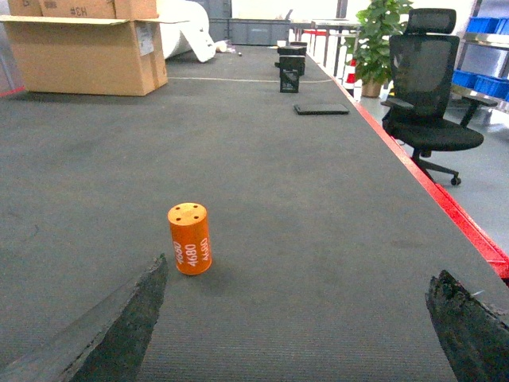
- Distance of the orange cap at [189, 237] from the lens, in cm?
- Around 36.3 cm
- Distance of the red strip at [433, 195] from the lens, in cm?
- Around 58.7 cm
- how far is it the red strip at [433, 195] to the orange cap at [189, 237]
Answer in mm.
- Around 462 mm
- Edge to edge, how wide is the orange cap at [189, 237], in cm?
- Around 4.3 cm
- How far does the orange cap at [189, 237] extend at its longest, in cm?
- Around 9.0 cm
